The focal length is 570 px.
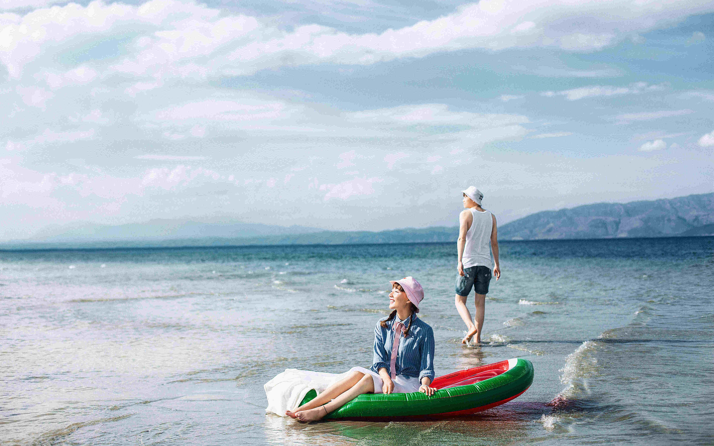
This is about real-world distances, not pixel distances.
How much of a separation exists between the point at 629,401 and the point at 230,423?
366 centimetres

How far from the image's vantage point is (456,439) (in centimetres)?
440

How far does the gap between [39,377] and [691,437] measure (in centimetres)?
691

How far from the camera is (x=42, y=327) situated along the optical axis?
37.6ft

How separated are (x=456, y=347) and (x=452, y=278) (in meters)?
16.5

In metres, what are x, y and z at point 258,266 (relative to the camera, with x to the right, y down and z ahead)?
(-8.04, 3.54, 46.66)

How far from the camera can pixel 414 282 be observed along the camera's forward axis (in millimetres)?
4902

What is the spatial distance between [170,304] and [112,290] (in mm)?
7184

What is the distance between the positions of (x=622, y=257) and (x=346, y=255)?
3399cm

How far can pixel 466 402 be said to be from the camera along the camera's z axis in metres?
4.83

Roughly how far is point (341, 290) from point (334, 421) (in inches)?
609

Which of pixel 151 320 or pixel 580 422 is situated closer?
pixel 580 422

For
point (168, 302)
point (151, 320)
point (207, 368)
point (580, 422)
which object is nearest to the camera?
point (580, 422)

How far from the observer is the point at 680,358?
23.0ft

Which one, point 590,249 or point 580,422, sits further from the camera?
point 590,249

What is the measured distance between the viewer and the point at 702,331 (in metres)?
8.82

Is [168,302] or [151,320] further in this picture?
[168,302]

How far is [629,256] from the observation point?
155 feet

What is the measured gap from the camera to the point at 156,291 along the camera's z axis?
21.4 meters

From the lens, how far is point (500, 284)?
20781 millimetres

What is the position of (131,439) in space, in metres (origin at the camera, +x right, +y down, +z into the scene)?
(-1.81, 1.73, 4.56)

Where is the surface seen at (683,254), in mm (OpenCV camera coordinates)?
(26817, 2595, 46875)

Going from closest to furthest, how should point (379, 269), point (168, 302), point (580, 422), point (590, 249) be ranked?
point (580, 422) → point (168, 302) → point (379, 269) → point (590, 249)
